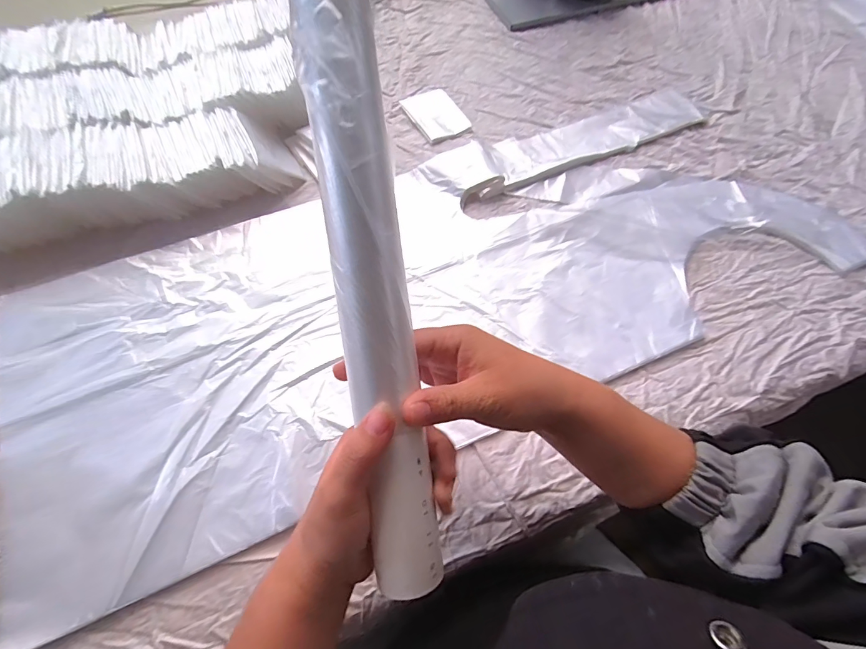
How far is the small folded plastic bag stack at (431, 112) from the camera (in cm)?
53.8
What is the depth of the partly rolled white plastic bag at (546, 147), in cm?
51.4
